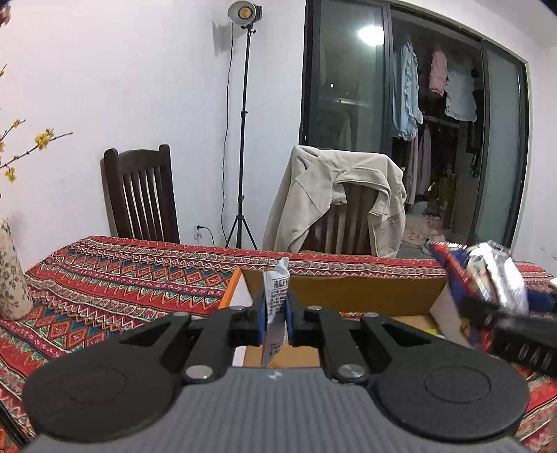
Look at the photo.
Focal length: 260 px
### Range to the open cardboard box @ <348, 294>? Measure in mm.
It's 352 millimetres away.

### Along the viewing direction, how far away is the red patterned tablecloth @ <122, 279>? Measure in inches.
Depth: 16.1 inches.

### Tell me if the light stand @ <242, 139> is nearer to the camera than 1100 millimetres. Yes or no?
No

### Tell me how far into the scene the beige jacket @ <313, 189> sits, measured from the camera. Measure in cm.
Approximately 104.2 centimetres.

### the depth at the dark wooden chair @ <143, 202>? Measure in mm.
834 millimetres, roughly.

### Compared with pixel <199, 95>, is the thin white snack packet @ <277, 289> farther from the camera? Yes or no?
No

